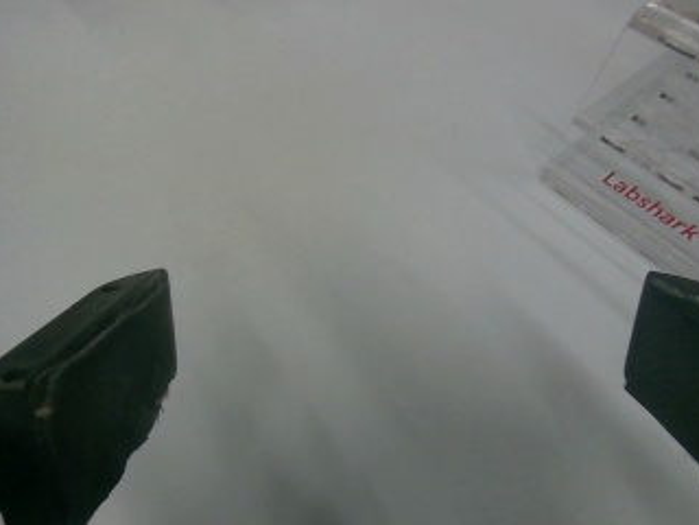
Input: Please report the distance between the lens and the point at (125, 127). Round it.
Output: The depth is 20 cm.
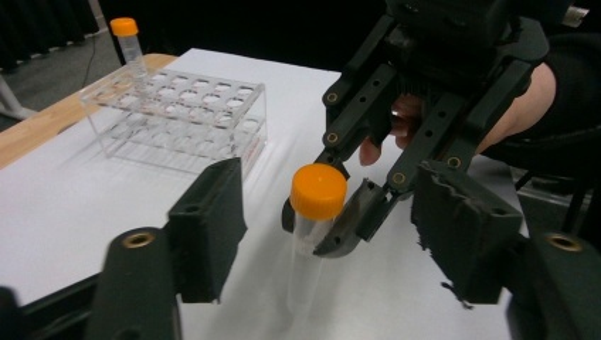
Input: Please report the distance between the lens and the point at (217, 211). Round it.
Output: The depth is 8 cm.
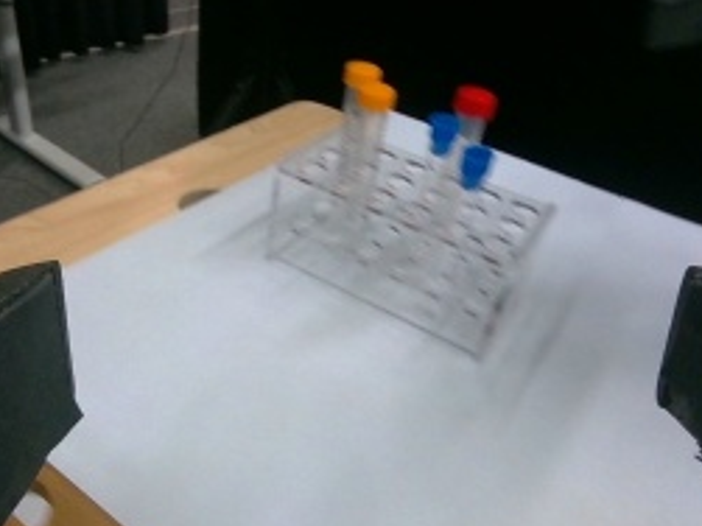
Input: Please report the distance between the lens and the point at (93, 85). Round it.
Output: The depth is 211 cm.
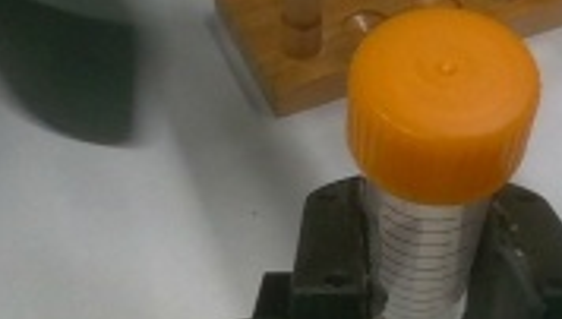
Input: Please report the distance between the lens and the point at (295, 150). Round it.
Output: The depth is 25 cm.
